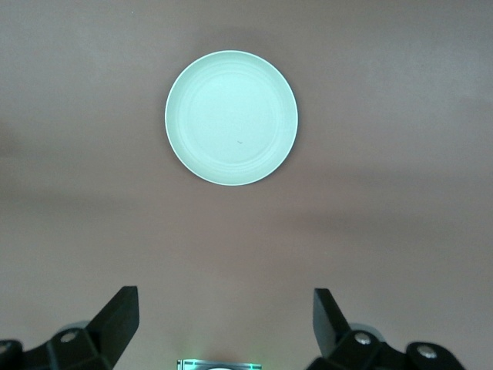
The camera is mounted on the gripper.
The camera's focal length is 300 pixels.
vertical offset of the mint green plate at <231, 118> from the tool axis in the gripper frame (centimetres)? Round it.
up by 14
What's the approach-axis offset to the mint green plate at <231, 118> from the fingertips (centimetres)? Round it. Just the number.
38
